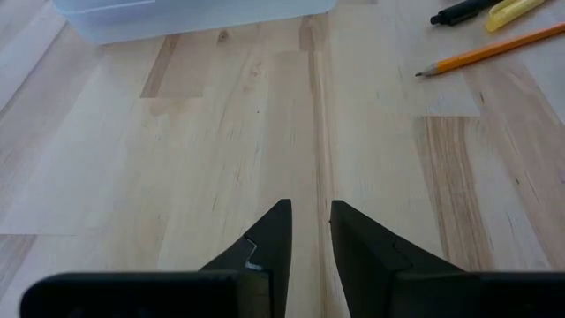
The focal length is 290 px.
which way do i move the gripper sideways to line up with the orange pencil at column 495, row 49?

right

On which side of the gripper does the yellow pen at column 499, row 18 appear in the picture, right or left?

right

